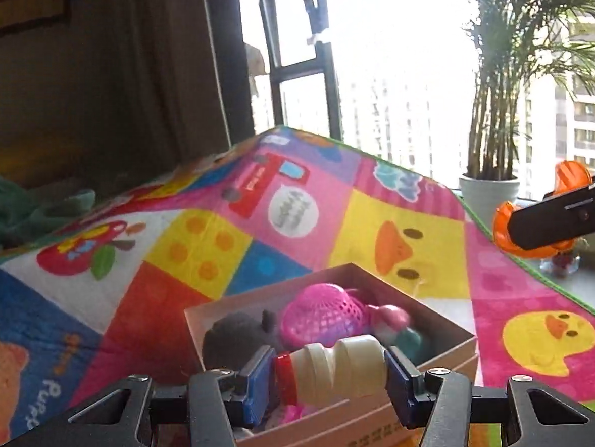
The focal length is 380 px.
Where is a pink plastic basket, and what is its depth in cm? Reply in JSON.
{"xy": [325, 313], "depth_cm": 33.5}
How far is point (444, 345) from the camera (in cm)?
30.5
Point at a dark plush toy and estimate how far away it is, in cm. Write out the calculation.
Location: (235, 336)
Edges: (202, 351), (276, 330)
Size in the image = √((276 - 202)² + (351 - 330)²) = 77 px
Physical size ≈ 6.5 cm
Depth = focal length · physical size / size in the image = 380 · 6.5 / 77 = 32.1 cm
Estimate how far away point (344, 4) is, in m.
2.425
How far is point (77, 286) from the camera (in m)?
0.356
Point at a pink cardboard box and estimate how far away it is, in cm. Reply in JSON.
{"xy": [364, 425], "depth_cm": 23.9}
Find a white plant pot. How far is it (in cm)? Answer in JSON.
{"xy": [484, 197], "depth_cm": 166.2}
